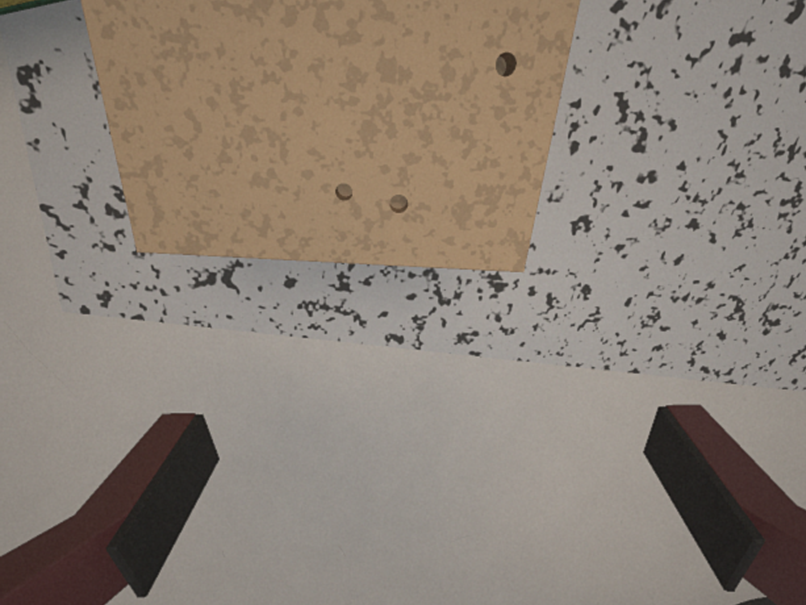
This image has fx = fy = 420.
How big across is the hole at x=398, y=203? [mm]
5
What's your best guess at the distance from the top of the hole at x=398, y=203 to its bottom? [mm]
5
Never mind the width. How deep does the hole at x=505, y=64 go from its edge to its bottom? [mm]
9
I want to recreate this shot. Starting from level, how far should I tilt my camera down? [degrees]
65
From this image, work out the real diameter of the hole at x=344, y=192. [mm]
4
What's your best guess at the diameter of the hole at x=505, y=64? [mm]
5
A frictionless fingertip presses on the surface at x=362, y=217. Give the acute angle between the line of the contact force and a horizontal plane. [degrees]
90
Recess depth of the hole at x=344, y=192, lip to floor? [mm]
6
